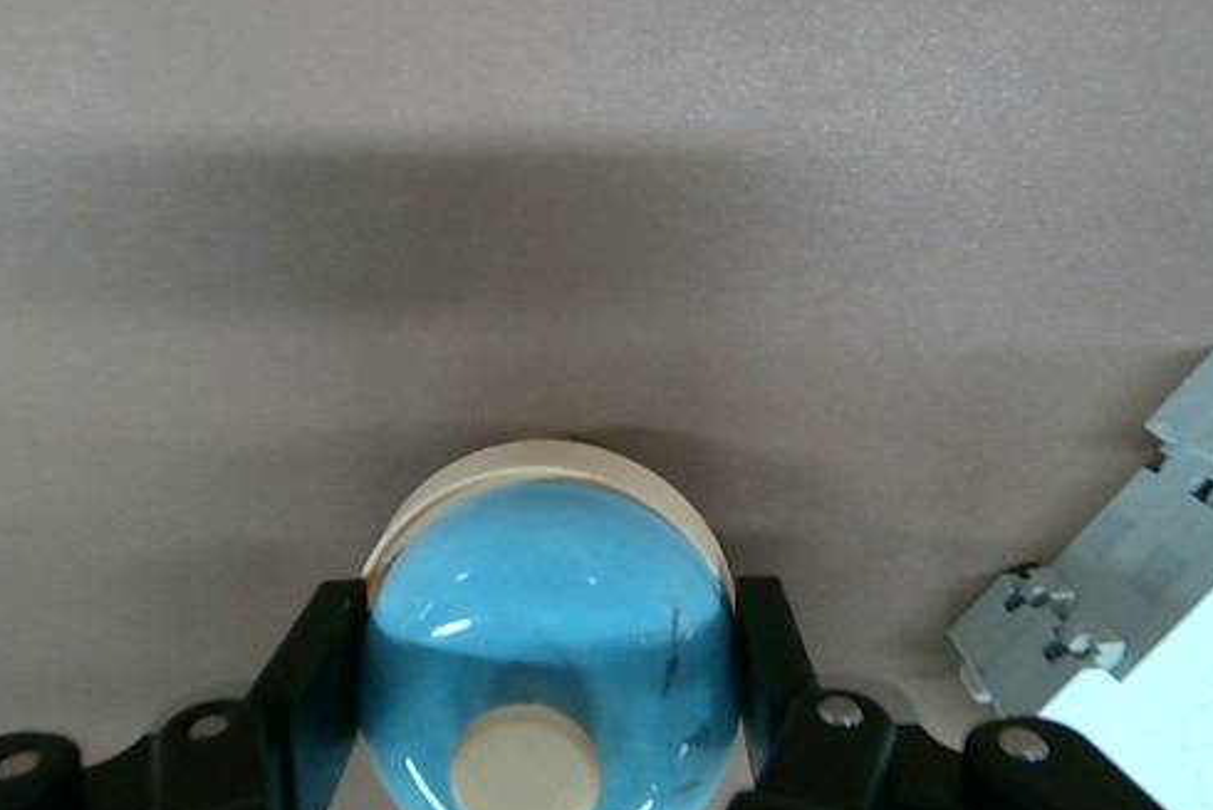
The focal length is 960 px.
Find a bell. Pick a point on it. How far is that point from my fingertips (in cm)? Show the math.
Where the fingertips would meet: pixel (549, 620), depth ≈ 16.4 cm
Bell: pixel (548, 689), depth ≈ 12.7 cm
Forward = object depth - fingertip depth = 12.7 - 16.4 = -3.7 cm
Right of the fingertips ≈ 0.2 cm
Down from the fingertips ≈ -0.4 cm
Distance = sqrt(forward^2 + right^2 + down^2) = sqrt((-3.7)^2 + 0.2^2 + (-0.4)^2) = 3.7 cm
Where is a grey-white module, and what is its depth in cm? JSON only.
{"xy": [1199, 541], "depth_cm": 14.7}
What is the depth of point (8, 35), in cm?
17.1
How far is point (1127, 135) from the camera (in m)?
0.165
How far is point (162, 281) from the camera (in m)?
0.174
